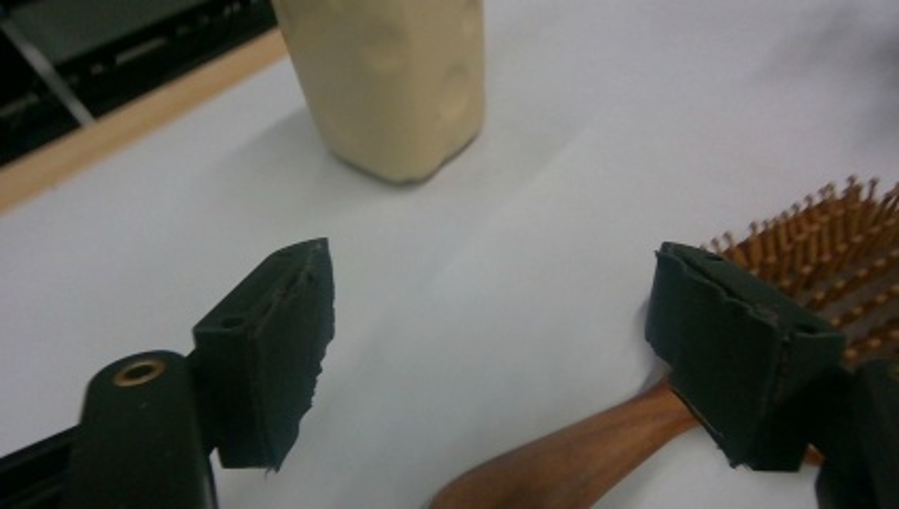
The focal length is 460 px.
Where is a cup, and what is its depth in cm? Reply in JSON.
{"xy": [386, 85], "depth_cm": 21.1}
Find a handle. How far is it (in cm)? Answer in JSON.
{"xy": [573, 454], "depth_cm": 15.0}
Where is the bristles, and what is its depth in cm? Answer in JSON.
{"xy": [827, 244], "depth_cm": 17.9}
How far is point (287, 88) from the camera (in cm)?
35.1
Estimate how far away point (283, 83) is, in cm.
35.7
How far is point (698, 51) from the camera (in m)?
0.33
